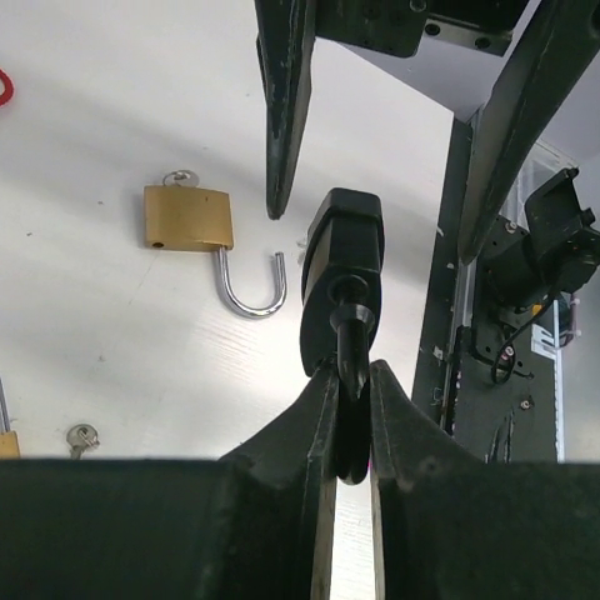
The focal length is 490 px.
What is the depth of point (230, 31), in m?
0.53
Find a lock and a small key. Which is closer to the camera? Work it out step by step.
Lock: at (189, 218), depth ≈ 38.4 cm
Small key: at (83, 436), depth ≈ 29.9 cm
Comparison: 29.9 < 38.4
Closer to the camera: small key
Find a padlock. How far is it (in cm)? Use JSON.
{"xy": [3, 444], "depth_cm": 27.4}
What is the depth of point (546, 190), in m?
0.44
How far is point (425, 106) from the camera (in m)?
0.64
